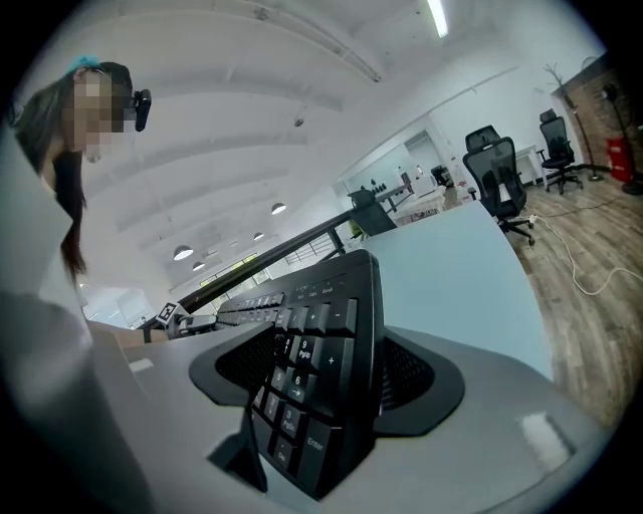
<question>Quick one: the spot at pixel [389, 121] or the spot at pixel [369, 141], which is farther out from the camera?</question>
<answer>The spot at pixel [369, 141]</answer>
<question>What's the range from the camera to the spot at pixel [188, 222]? No need to be exact. Say it as you would aloud.</question>
<answer>Three hundred seventy-nine centimetres</answer>
<question>Can you estimate how far the spot at pixel [399, 311] is from the spot at pixel [369, 141]? No need to be exact. Say it as you would aloud.</question>
<answer>Three hundred ninety-three centimetres</answer>
<question>Compute the depth difference, the spot at pixel [319, 160] minus the spot at pixel [208, 145]. No need to be exact. Say it as you would aloud.</question>
<answer>One hundred ninety-one centimetres</answer>
<question>Which has the larger distance to the camera, the spot at pixel [399, 311] or the spot at pixel [450, 219]?</question>
<answer>The spot at pixel [450, 219]</answer>
